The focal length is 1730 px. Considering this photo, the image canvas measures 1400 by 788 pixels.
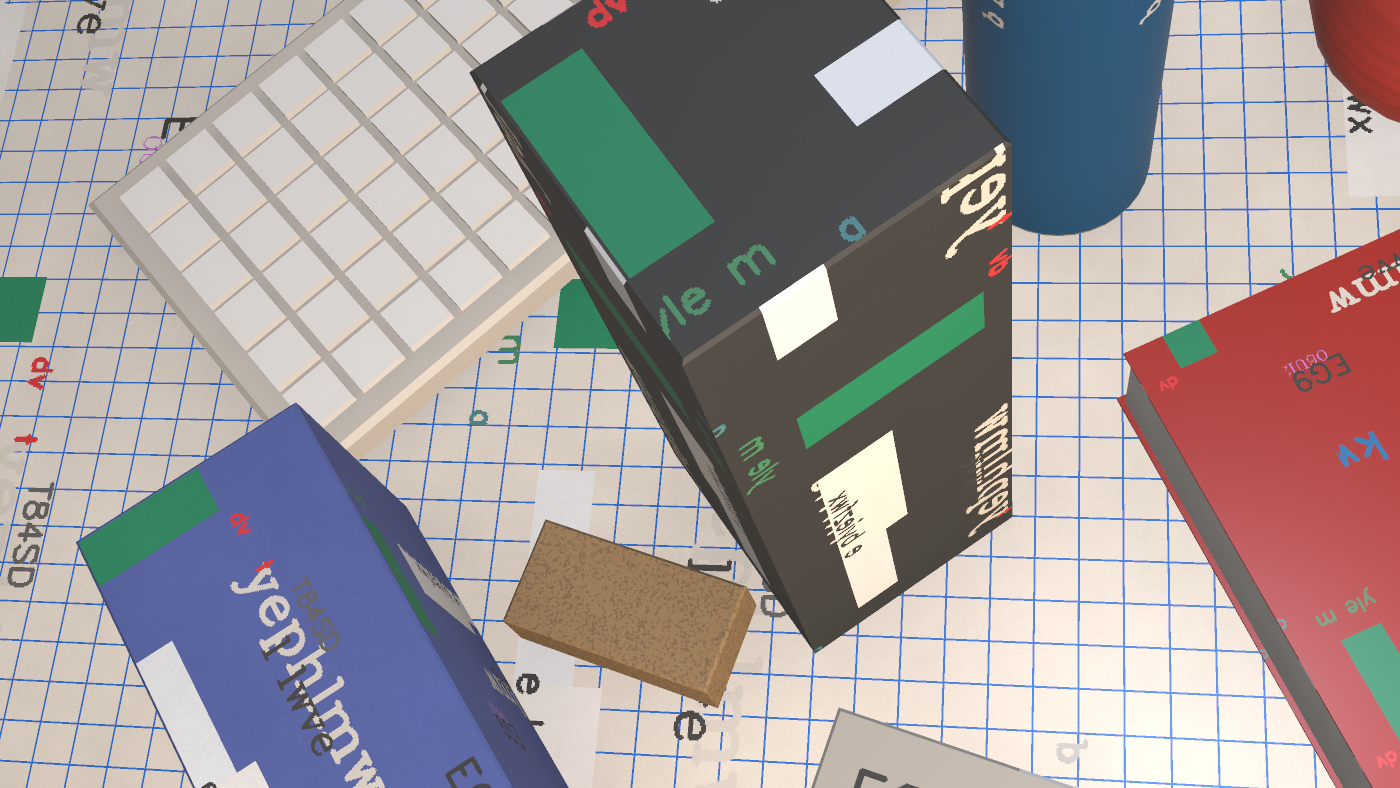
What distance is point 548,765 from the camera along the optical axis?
0.466 m

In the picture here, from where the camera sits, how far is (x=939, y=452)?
15.80 inches

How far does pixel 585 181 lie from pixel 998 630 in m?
0.225

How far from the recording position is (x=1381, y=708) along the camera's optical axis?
1.371 ft

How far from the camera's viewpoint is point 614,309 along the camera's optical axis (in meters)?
0.354

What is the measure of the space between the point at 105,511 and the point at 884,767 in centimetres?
27.0

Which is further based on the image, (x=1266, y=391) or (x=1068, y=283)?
(x=1068, y=283)

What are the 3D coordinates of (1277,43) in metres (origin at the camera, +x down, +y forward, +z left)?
(-0.106, 0.525, -0.175)

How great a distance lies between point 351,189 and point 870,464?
235mm

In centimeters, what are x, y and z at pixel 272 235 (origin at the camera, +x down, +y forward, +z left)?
(-4.9, 54.0, 13.3)

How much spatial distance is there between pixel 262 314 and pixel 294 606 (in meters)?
0.142

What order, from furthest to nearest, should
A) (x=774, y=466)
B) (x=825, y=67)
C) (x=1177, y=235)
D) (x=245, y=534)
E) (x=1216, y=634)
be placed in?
1. (x=1177, y=235)
2. (x=1216, y=634)
3. (x=245, y=534)
4. (x=774, y=466)
5. (x=825, y=67)

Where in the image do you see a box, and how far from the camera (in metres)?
(788, 271), 0.289 metres

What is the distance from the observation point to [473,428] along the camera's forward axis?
523 mm

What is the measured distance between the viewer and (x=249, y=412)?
1.765 ft

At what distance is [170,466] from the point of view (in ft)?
1.757

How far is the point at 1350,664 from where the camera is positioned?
0.423 meters

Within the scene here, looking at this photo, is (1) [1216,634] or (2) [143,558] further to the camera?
(1) [1216,634]
